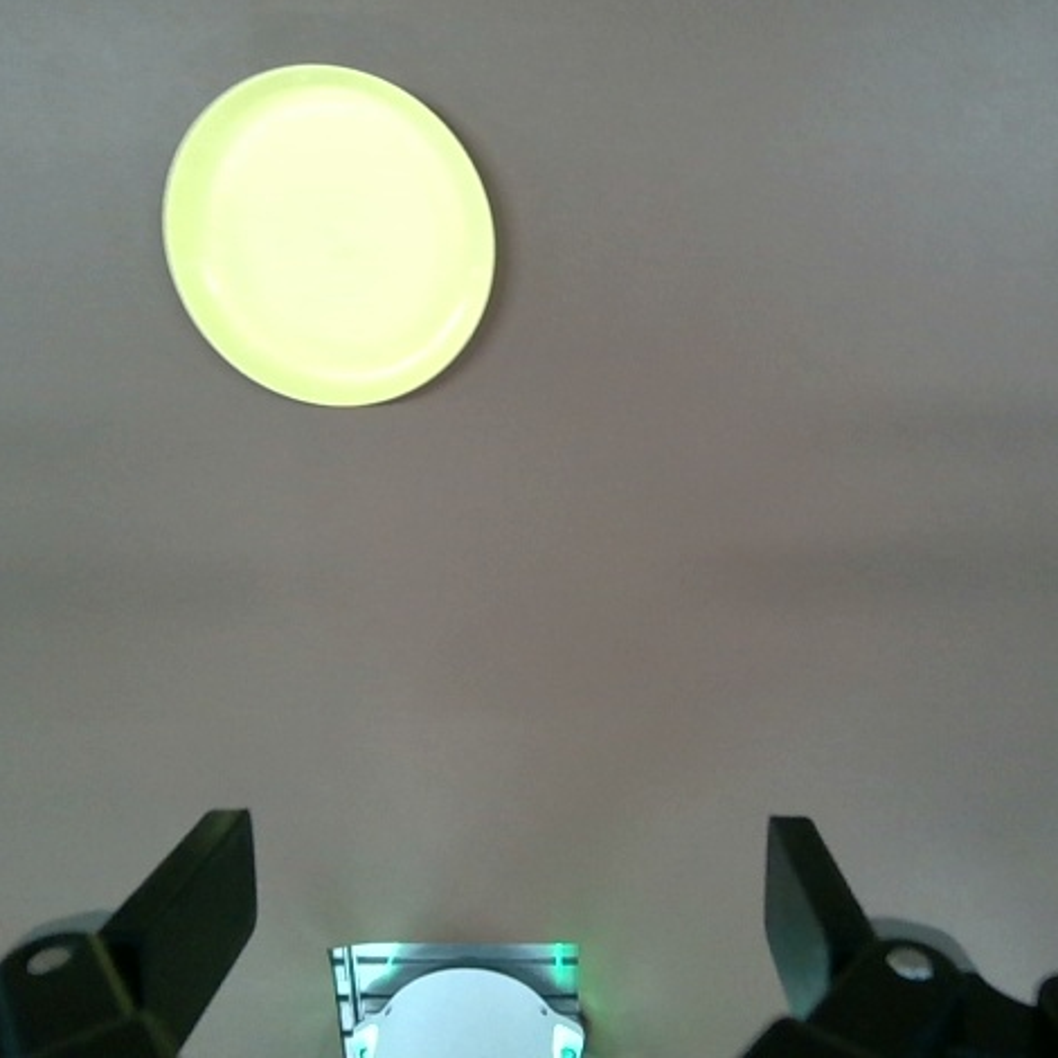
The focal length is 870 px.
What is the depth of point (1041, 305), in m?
0.522
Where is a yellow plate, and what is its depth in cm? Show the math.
Location: (329, 235)
Edge pixels: (327, 66), (327, 406)
Apparent span = 406 - 66 = 340 px
Physical span ~ 18.7 cm
Depth = focal length * physical span / apparent span = 870 * 18.7 / 340 = 47.9 cm
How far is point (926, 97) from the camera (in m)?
0.484
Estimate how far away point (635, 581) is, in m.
0.581
